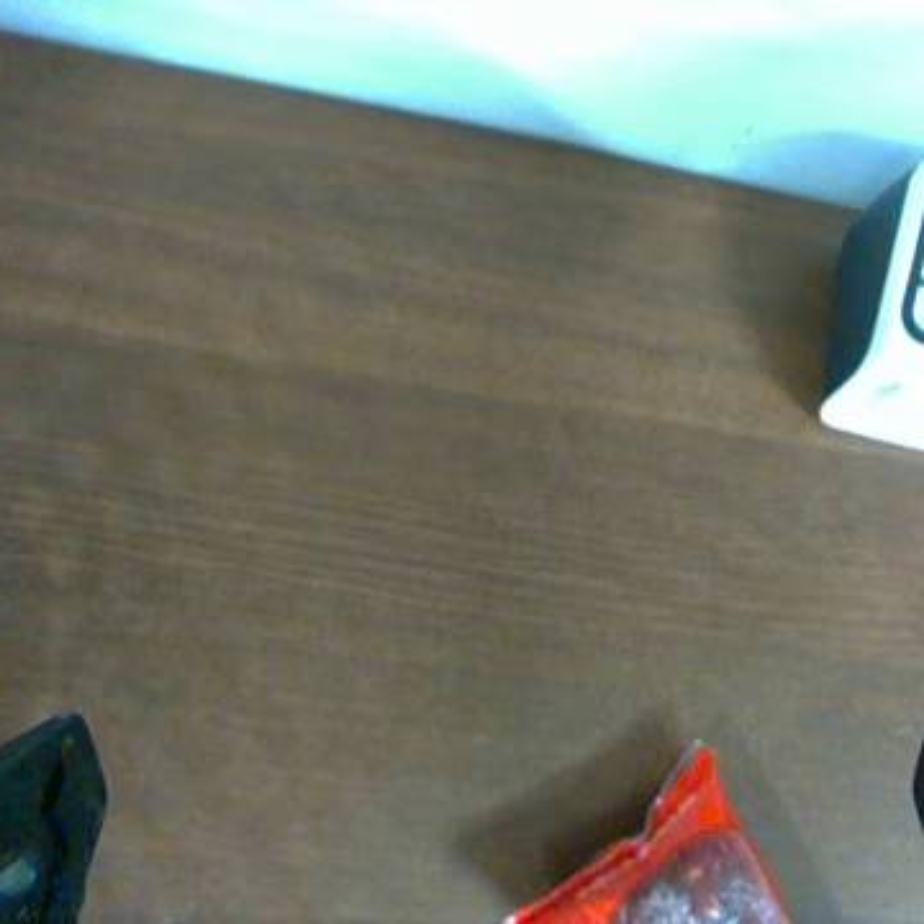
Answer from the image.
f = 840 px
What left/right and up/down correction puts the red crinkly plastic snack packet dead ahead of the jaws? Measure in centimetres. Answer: Roughly 6.6 cm to the right and 22.1 cm down.
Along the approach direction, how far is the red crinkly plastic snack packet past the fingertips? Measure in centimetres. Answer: Approx. 15.5 cm.
